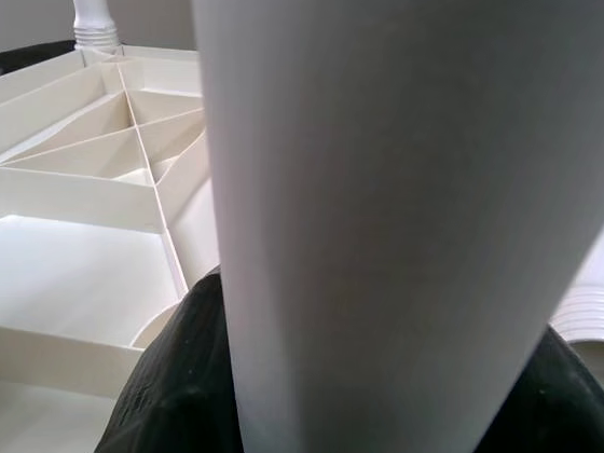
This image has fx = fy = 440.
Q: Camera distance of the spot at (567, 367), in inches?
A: 2.4 inches
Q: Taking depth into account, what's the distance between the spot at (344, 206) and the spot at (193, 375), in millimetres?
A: 31 millimetres
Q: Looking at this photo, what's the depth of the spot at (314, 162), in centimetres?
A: 4.5 centimetres
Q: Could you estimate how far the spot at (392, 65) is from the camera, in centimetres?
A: 3.9 centimetres
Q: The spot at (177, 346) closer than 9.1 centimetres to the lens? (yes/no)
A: Yes
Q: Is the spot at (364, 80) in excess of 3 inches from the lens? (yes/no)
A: No
